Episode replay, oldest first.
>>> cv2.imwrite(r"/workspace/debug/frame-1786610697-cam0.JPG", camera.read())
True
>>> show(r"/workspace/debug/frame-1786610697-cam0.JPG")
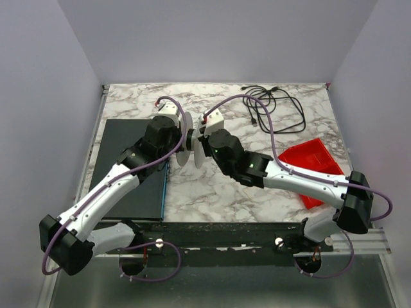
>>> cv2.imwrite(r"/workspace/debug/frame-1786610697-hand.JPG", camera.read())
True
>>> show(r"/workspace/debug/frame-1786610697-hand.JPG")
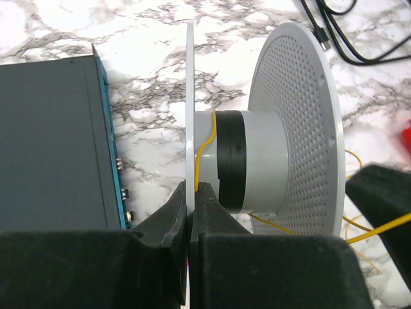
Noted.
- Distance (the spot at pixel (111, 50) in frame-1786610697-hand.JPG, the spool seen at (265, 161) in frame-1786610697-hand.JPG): 33.8 cm
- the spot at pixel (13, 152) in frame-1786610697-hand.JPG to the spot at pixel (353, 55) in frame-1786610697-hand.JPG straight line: 55.5 cm
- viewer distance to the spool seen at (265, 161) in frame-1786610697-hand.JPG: 16.0 cm
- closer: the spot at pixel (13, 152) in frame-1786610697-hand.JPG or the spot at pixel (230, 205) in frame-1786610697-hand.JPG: The spot at pixel (230, 205) in frame-1786610697-hand.JPG
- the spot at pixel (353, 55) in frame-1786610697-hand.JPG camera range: 45.6 cm
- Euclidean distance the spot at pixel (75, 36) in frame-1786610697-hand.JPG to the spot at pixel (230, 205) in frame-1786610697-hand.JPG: 37.5 cm
